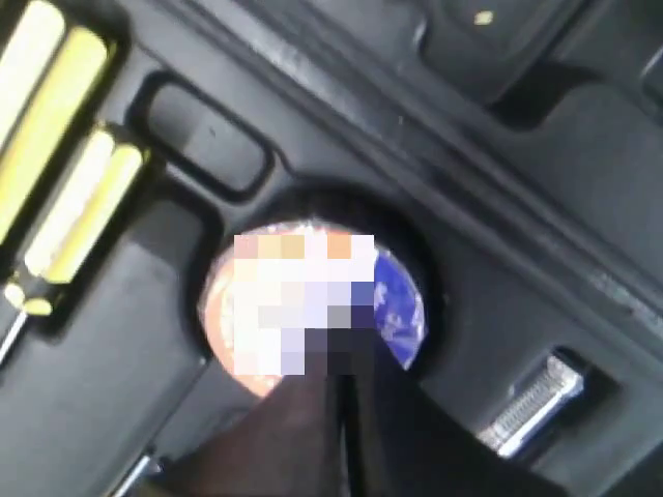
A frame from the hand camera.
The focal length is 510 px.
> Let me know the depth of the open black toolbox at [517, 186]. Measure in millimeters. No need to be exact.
The open black toolbox at [517, 186] sits about 106 mm away.
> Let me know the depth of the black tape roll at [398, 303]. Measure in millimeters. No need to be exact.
The black tape roll at [398, 303] sits about 113 mm away.
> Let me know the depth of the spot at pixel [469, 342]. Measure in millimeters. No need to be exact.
The spot at pixel [469, 342] sits about 121 mm away.
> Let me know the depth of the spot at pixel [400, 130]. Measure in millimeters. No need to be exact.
The spot at pixel [400, 130] sits about 105 mm away.
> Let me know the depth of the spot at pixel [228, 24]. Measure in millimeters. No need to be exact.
The spot at pixel [228, 24] sits about 102 mm away.
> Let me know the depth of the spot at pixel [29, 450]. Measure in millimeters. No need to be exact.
The spot at pixel [29, 450] sits about 141 mm away.
